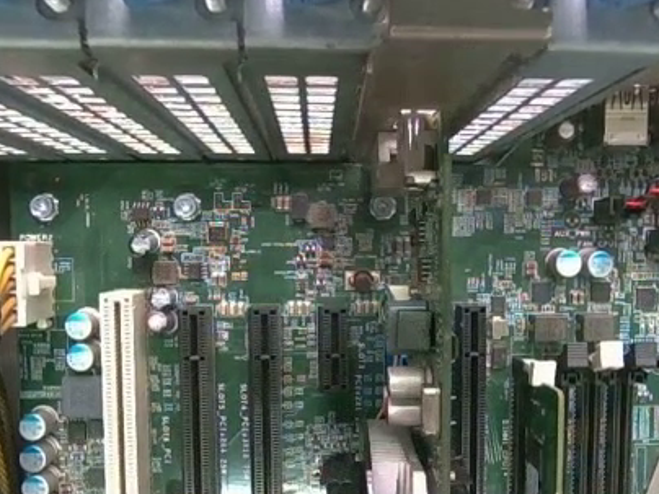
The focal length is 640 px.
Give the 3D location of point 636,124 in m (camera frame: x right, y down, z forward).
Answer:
(0.088, -0.035, 0.183)

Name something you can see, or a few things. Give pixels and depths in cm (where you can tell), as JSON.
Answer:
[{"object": "gpu", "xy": [410, 431]}, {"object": "motherboard", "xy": [245, 284], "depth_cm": 19.6}]

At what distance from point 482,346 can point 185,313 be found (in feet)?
0.290

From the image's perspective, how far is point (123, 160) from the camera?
0.639 ft

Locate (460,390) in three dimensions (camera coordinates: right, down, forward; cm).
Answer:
(3.9, 4.3, 18.9)

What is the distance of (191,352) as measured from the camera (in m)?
0.192

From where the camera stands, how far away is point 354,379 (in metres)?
0.196

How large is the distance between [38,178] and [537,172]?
0.495 ft

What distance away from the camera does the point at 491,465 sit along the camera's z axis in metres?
0.196

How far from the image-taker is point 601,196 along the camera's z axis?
0.197 meters

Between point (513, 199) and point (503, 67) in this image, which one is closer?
point (503, 67)

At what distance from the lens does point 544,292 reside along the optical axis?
19.7 cm

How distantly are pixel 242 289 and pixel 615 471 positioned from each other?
0.130m

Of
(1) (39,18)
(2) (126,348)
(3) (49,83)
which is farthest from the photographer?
(2) (126,348)

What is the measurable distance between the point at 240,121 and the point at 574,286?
4.67 inches

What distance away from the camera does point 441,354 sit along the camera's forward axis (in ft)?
0.393

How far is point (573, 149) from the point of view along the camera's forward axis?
19.7 cm

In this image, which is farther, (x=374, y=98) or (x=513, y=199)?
(x=513, y=199)
